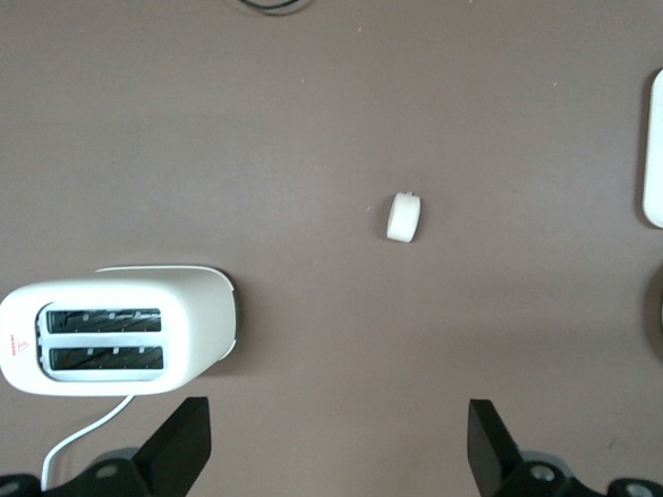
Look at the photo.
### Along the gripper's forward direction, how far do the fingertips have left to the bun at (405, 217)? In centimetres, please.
41.9

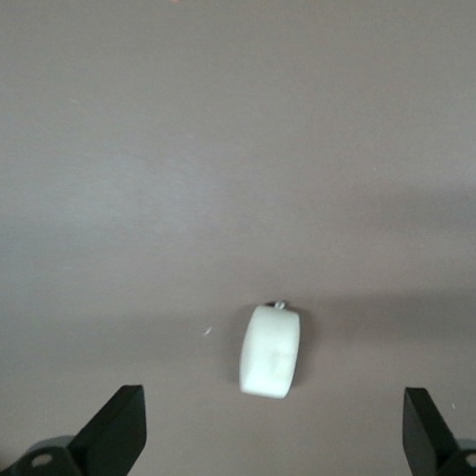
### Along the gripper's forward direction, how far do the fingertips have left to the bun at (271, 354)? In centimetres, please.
13.6

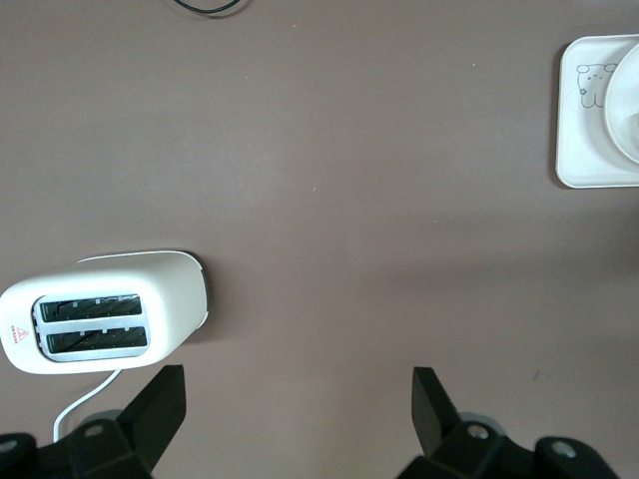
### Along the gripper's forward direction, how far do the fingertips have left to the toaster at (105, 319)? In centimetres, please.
32.7

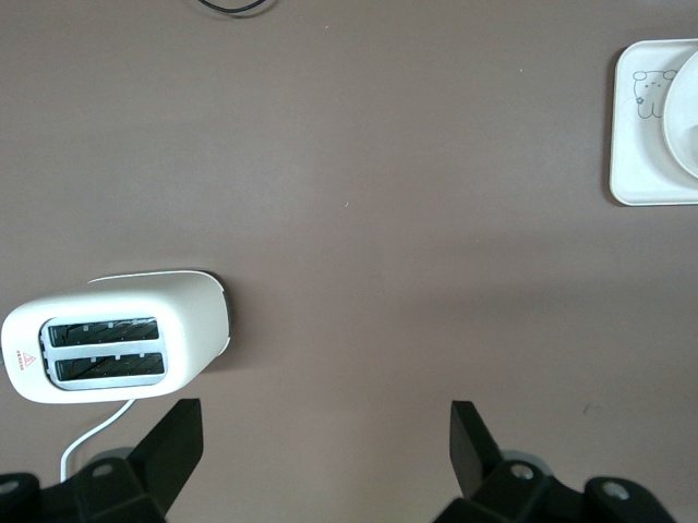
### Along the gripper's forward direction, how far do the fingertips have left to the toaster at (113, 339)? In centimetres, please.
33.5

